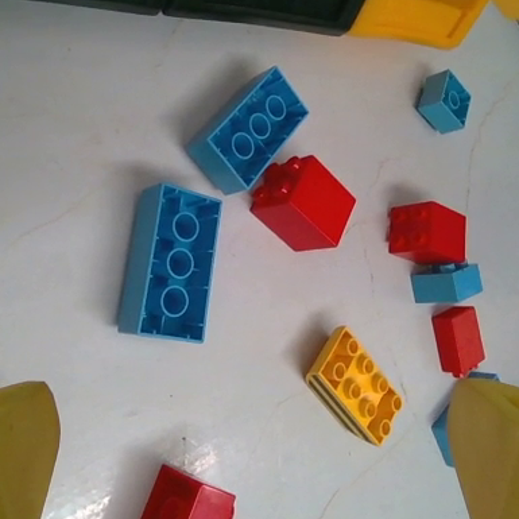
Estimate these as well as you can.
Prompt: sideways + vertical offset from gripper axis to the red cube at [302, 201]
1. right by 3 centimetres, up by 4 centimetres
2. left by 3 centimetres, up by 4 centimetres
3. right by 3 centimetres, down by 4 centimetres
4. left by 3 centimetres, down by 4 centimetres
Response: 3

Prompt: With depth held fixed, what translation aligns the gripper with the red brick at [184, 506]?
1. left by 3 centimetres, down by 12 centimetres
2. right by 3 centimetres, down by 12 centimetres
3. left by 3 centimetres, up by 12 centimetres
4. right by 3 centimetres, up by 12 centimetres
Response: 1

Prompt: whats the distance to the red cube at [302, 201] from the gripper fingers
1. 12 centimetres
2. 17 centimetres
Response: 2

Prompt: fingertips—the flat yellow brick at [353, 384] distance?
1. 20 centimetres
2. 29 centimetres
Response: 1

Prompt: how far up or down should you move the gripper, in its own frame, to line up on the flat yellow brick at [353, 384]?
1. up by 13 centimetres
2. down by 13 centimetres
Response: 2

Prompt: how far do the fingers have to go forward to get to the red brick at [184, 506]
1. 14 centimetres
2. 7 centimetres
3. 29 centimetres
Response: 2

